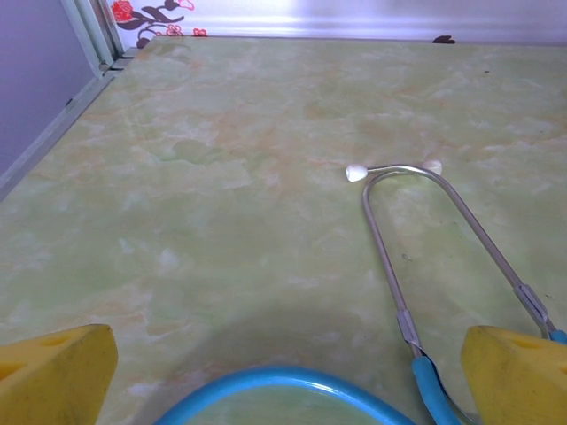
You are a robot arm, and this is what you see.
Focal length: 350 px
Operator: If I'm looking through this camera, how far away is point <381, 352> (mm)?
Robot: 163 millimetres
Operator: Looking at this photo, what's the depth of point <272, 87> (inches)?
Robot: 13.1 inches
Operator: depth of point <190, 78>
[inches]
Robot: 13.8 inches
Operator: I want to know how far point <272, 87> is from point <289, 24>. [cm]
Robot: 12.3 centimetres
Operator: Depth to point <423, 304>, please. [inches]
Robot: 7.0 inches
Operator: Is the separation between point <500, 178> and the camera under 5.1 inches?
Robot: No
